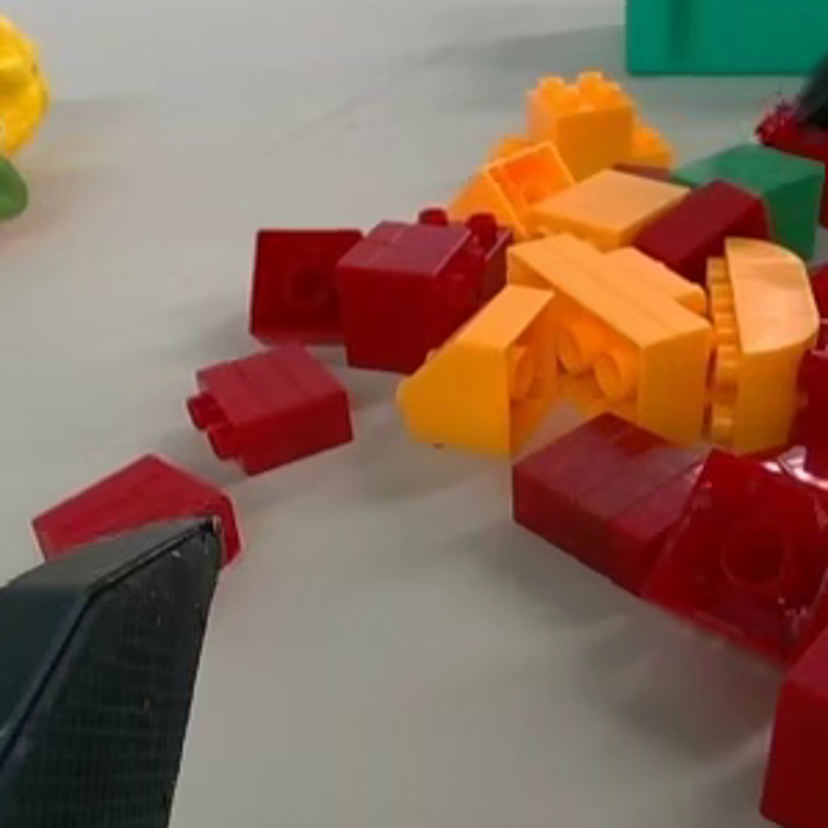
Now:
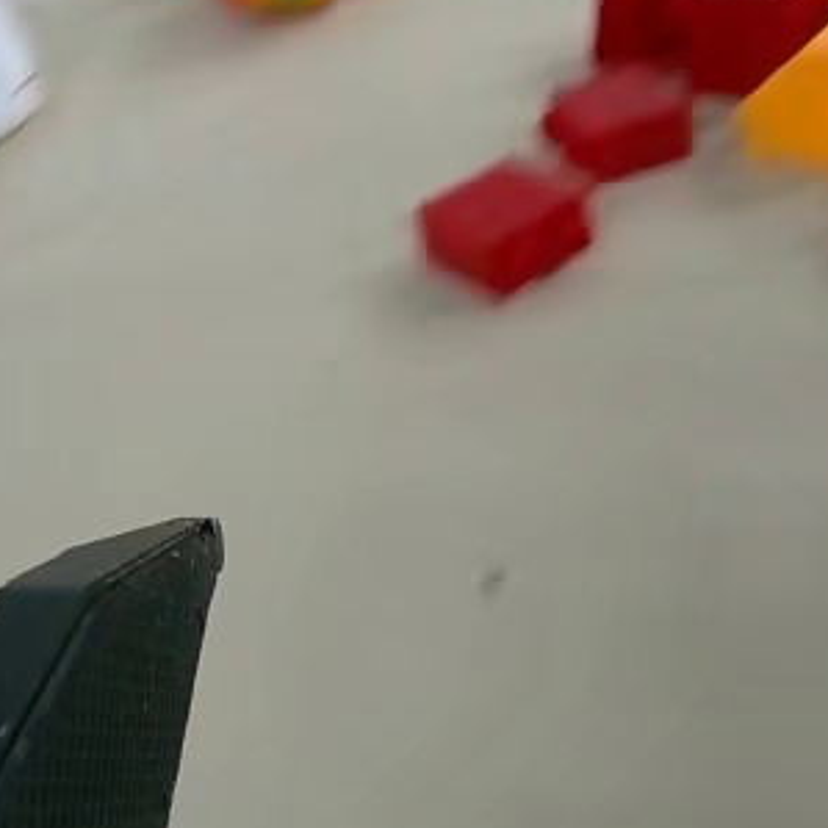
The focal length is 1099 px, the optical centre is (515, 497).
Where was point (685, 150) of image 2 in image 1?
[345, 437]
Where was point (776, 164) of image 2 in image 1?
[436, 451]
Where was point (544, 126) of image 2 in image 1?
[200, 405]
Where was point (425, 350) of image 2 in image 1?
hidden
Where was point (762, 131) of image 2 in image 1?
[420, 418]
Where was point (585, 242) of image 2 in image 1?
[230, 549]
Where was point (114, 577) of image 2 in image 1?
on the gripper
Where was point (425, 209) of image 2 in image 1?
[45, 518]
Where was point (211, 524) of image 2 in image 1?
on the gripper
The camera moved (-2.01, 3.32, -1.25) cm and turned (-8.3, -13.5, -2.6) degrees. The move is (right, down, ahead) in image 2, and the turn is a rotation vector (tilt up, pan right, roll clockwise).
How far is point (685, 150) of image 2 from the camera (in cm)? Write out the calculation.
In image 1: (345, 437)
Lens distortion: small
Corrected for the turn = (345, 437) rotated by (8.3, 13.5, 2.6) degrees = (612, 274)
Shift in y = 274 - 150 = 124 px
Pixels from centre = 274 - 497 = -223 px
Depth = (focal length * move down - pixels from centre * move ahead) / shift = (1099 * 3.32 - (-223) * (-1.25)) / 124 = (3648.68 - 278.75) / 124 = 3369.93 / 124 = 27.2 cm
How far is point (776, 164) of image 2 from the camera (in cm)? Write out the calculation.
In image 1: (436, 451)
Lens distortion: small
Corrected for the turn = (436, 451) rotated by (8.3, 13.5, 2.6) degrees = (704, 290)
Shift in y = 290 - 164 = 126 px
Pixels from centre = 290 - 497 = -207 px
Depth = (focal length * move down - pixels from centre * move ahead) / shift = (1099 * 3.32 - (-207) * (-1.25)) / 126 = (3648.68 - 258.75) / 126 = 3389.93 / 126 = 26.9 cm
